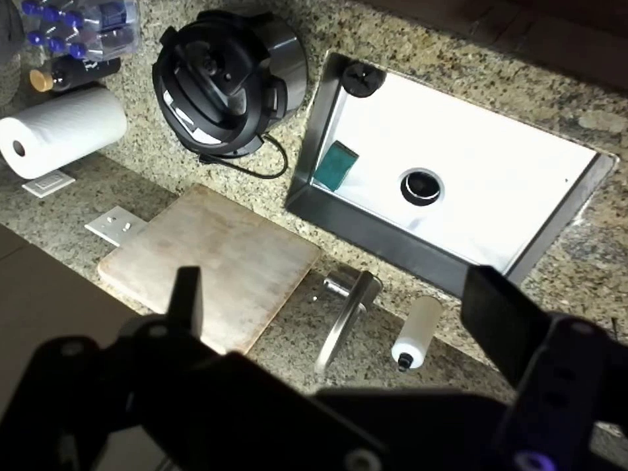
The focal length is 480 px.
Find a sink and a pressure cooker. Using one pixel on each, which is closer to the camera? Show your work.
Sink: pixel (367, 227), depth ≈ 117.5 cm
Pressure cooker: pixel (216, 83), depth ≈ 77.4 cm
Depths: 77.4 < 117.5
Closer to the camera: pressure cooker
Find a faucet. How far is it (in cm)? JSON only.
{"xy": [347, 320], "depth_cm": 83.2}
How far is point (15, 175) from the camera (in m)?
1.275
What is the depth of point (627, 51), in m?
0.959
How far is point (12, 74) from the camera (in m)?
1.219
